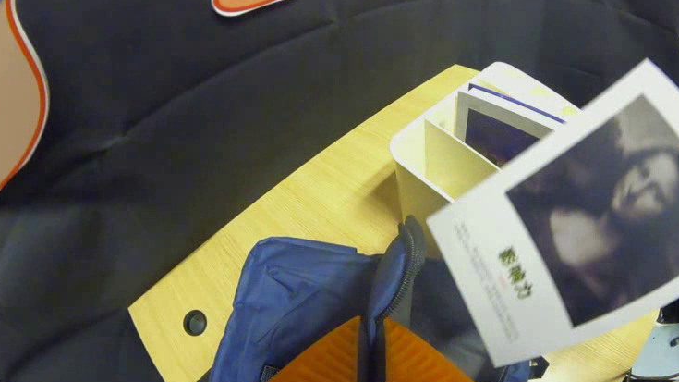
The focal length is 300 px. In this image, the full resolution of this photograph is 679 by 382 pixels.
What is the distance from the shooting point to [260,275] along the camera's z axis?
1.235ft

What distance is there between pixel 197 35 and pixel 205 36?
0.44 inches

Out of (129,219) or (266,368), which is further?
(129,219)

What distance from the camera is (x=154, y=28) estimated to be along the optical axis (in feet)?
0.716

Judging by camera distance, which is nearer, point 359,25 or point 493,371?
point 493,371

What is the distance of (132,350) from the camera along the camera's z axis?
16.93 inches

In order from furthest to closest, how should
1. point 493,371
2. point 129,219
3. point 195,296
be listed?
1. point 195,296
2. point 129,219
3. point 493,371

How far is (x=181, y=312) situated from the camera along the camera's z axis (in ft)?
1.497

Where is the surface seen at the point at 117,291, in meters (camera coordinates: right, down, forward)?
(-0.433, 0.210, 0.419)

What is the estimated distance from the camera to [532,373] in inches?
10.26

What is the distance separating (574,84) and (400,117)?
94.5 centimetres

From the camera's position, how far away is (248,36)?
1.024 ft

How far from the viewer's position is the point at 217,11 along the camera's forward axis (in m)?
0.252

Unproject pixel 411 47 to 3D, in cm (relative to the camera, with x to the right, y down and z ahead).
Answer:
(15.9, -37.7, 59.4)

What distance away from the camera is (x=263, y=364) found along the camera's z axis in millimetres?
301

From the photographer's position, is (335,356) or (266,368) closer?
(335,356)

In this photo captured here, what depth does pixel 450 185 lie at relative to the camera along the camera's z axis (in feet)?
1.511

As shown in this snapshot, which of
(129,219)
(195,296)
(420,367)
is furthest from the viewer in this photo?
(195,296)

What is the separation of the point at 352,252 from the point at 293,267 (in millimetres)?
86

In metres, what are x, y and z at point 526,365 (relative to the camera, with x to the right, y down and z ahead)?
(0.235, 0.254, 0.259)

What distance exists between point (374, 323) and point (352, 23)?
1.595ft

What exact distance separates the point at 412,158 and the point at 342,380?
15.22 inches

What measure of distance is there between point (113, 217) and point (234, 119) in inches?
9.62
